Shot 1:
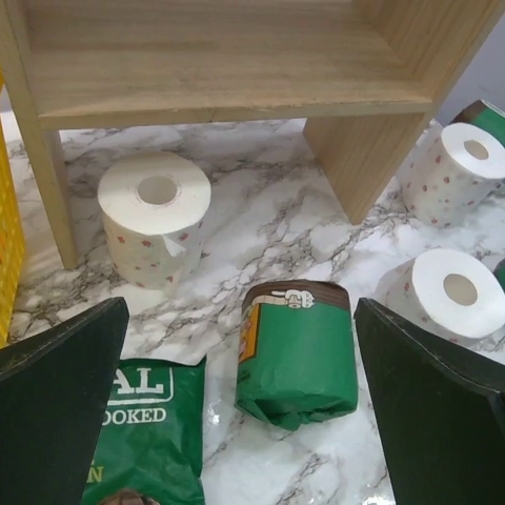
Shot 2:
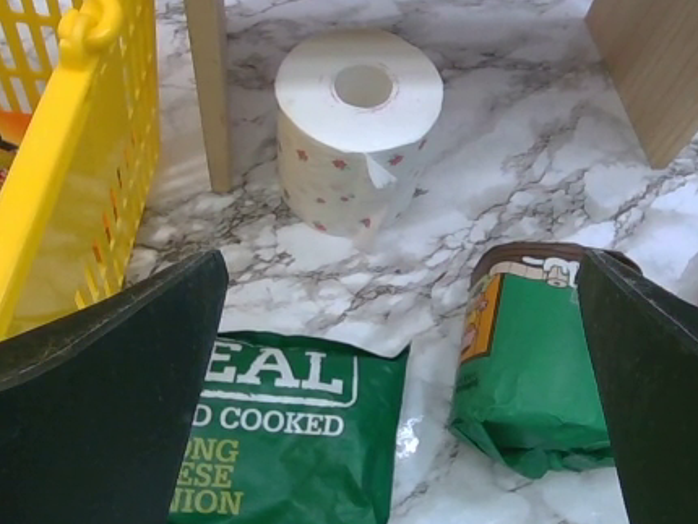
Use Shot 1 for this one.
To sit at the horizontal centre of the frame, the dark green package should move right.
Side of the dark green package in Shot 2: right.
